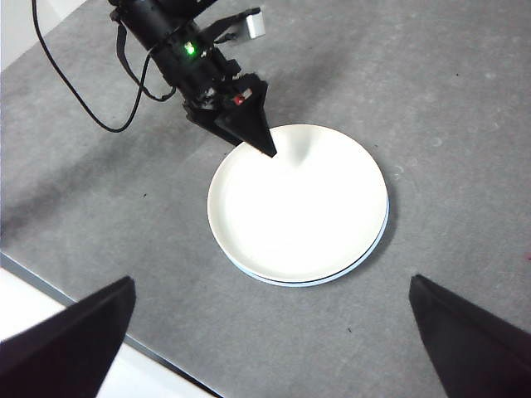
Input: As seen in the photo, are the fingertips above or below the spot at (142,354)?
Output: above
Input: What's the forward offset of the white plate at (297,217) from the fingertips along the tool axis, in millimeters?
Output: 298 mm
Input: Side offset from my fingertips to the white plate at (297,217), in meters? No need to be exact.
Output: right: 0.03 m
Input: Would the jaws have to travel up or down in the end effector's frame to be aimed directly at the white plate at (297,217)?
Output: down
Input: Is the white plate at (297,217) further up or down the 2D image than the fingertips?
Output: up
